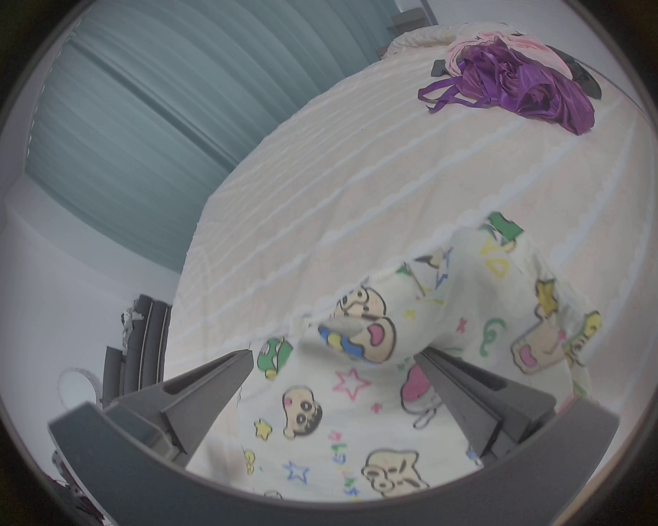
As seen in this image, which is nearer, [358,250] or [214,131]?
[358,250]

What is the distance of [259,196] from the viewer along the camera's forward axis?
1.446 feet

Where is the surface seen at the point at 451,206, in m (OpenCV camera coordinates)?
(0.123, -0.057, 0.152)

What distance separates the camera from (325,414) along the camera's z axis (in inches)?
4.21

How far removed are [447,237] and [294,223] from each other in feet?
0.730

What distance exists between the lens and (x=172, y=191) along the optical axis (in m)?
1.126

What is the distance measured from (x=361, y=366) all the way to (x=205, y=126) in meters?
1.555

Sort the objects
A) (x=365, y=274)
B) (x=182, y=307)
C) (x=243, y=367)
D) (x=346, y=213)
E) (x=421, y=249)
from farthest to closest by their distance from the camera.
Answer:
(x=182, y=307)
(x=346, y=213)
(x=365, y=274)
(x=421, y=249)
(x=243, y=367)

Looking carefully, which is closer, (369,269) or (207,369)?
(207,369)

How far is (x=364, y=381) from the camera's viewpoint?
0.105m

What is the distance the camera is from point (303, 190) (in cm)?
31.9

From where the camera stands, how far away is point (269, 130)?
1058 mm

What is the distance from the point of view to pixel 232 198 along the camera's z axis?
2.060 ft

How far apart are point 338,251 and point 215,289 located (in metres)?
0.327

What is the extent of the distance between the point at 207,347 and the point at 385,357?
358 millimetres

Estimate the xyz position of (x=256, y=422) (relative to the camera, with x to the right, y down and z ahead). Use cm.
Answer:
(-6.9, 15.1, 12.7)

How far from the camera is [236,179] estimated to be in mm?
746

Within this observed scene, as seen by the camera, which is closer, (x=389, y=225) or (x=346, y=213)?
(x=389, y=225)

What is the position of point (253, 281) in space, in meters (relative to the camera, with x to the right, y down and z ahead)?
(-0.127, 0.030, 0.286)

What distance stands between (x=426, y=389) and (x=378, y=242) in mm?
140

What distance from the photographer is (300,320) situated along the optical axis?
0.188m

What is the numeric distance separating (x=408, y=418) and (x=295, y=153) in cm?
56.2

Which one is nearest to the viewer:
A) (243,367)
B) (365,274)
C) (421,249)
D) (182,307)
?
(243,367)
